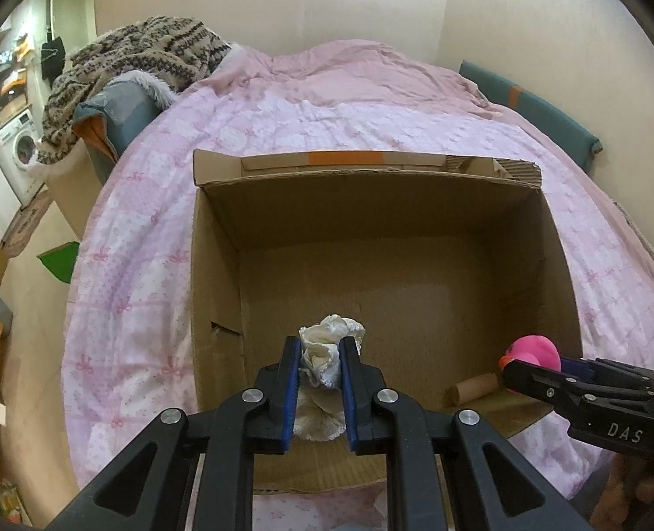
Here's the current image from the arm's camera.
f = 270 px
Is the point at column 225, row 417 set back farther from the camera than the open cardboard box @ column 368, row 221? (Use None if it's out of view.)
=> No.
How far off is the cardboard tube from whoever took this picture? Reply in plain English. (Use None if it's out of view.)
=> Approximately 208 mm.
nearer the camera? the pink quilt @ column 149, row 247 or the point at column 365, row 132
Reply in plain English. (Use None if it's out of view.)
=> The pink quilt @ column 149, row 247, by the look of it.
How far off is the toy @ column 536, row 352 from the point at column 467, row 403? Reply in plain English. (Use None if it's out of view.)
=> The distance is about 100 mm.
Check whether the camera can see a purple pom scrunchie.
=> No.
